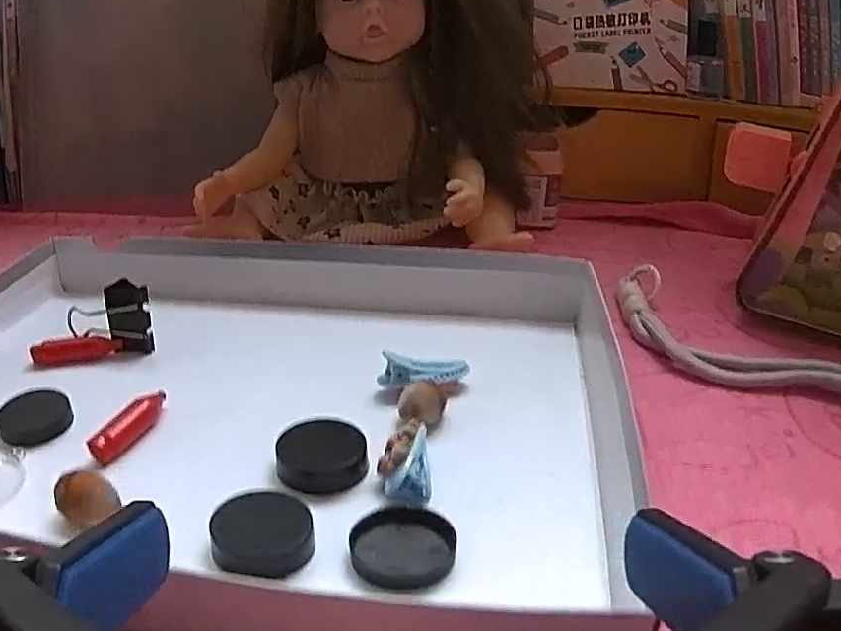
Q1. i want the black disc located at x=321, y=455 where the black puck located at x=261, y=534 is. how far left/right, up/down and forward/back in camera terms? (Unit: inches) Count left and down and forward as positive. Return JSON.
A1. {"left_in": 0.6, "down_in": 0.8, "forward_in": -1.5}

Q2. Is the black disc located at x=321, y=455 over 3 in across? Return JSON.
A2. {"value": false}

